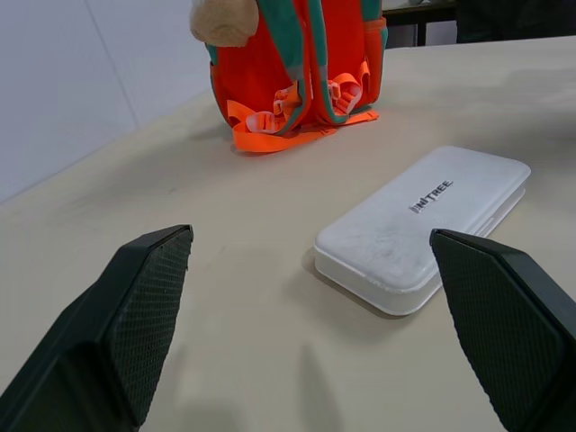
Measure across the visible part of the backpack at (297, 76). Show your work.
Physical size ≈ 20.1 cm
Edge pixels: (211, 76), (381, 76)
Size in pixels = 381 − 211 = 170 px
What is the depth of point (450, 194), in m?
0.23
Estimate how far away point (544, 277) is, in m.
0.07
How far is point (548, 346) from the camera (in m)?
0.06
